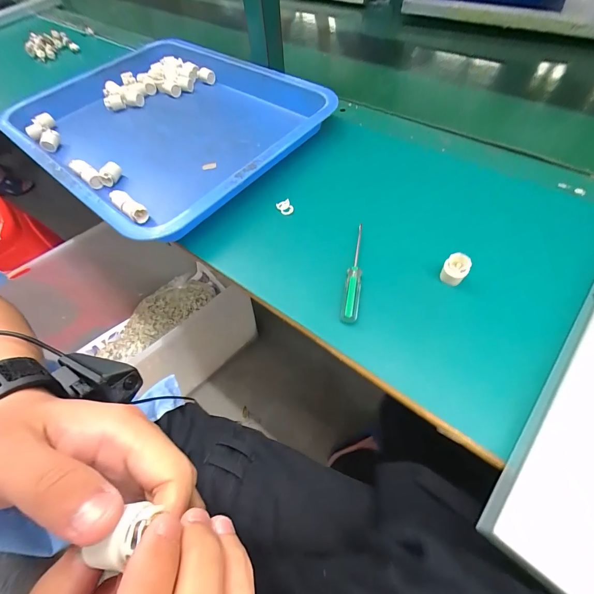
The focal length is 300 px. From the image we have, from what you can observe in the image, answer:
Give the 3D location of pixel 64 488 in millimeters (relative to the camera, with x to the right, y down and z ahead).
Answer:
(-87, 72, 114)

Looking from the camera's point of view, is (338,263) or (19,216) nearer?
(338,263)

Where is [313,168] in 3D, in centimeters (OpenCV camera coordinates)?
(2.6, -19.7, 46.5)

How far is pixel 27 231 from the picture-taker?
0.880 m

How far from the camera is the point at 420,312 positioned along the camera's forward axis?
0.605 meters

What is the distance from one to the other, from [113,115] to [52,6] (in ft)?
2.262

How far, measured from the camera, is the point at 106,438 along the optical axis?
0.462 feet

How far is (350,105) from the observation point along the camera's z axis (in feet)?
1.549

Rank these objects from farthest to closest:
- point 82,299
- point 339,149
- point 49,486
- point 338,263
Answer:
point 82,299 → point 338,263 → point 339,149 → point 49,486

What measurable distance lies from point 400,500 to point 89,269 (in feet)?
3.550

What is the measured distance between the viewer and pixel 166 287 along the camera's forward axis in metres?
1.112

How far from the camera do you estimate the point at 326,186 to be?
1.639ft

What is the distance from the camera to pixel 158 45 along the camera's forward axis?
2.232 ft

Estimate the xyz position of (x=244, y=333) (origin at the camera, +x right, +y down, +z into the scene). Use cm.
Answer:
(-16.3, 11.3, 93.7)

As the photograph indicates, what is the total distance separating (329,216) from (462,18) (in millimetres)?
506

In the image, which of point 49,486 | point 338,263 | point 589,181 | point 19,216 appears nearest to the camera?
point 49,486

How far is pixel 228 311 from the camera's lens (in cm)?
86.1

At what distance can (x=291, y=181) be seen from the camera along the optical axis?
17.95 inches

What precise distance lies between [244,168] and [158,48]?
0.589 metres

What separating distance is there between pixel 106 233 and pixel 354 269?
3.034 feet

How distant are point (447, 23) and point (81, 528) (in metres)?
0.945

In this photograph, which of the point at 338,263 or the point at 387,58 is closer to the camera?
the point at 338,263

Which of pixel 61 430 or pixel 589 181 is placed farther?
pixel 589 181
